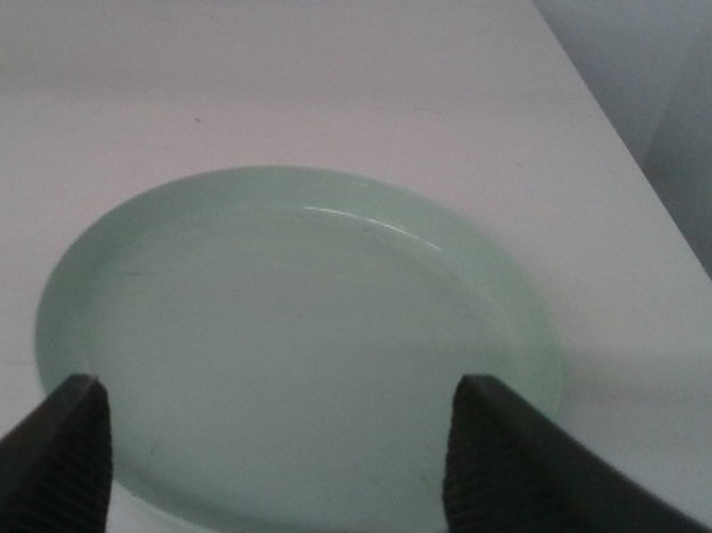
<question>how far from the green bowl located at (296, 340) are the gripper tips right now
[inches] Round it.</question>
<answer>7 in</answer>
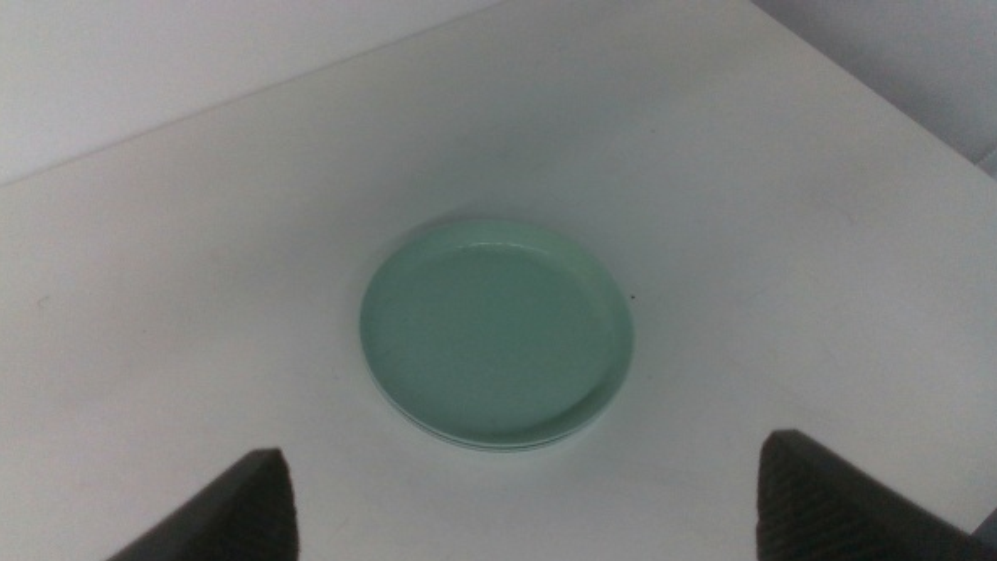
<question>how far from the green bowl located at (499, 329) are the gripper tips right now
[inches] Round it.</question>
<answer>17 in</answer>
